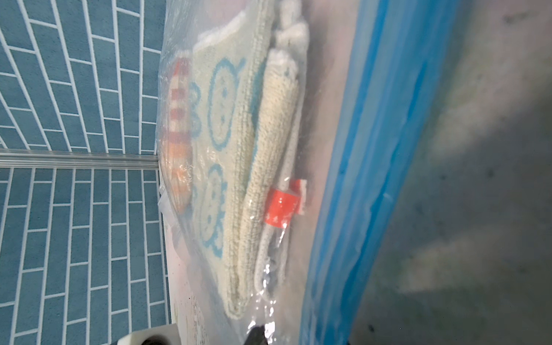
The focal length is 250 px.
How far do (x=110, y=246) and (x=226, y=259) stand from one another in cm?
69.3

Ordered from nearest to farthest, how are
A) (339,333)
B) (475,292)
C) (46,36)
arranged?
(475,292) < (339,333) < (46,36)

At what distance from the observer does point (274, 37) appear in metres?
0.110

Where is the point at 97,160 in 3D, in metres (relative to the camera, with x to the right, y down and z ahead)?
(-0.517, -0.029, 0.760)

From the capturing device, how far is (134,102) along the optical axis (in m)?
0.648

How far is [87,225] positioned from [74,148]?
0.671ft

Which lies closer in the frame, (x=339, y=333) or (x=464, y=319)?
(x=464, y=319)

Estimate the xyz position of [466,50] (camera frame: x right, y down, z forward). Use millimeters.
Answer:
(46, -27, 60)

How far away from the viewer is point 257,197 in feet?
0.382

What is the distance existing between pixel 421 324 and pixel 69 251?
808 millimetres

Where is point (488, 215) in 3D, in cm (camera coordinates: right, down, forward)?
(5.0, 0.9, 5.5)

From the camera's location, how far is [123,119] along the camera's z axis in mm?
684

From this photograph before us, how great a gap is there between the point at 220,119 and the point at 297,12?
74 mm

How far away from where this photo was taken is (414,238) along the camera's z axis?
70mm

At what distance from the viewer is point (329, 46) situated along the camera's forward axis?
9.8cm

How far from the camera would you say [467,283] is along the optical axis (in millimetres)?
58

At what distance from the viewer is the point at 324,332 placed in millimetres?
81

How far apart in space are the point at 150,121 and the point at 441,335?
2.540ft

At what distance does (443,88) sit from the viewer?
0.065 metres

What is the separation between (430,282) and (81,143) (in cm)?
87.6

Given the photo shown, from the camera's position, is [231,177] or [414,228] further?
[231,177]

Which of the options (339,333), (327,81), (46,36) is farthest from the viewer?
(46,36)
